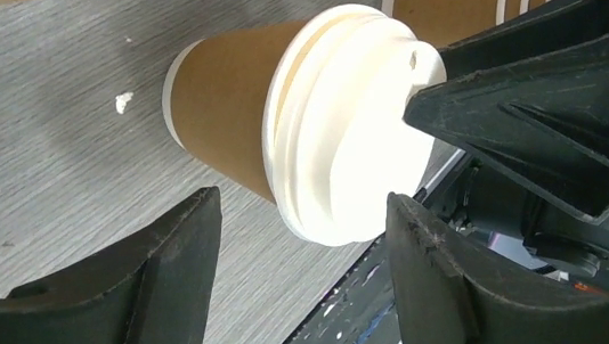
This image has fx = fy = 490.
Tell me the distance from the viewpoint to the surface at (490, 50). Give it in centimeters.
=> 19.6 cm.
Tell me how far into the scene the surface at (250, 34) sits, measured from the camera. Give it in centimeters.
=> 20.1 cm.
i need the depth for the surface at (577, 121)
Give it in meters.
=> 0.168 m.
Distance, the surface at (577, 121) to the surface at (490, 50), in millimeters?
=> 47 mm.
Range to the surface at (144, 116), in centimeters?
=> 22.4 cm.
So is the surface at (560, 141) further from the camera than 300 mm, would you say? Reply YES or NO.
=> NO.
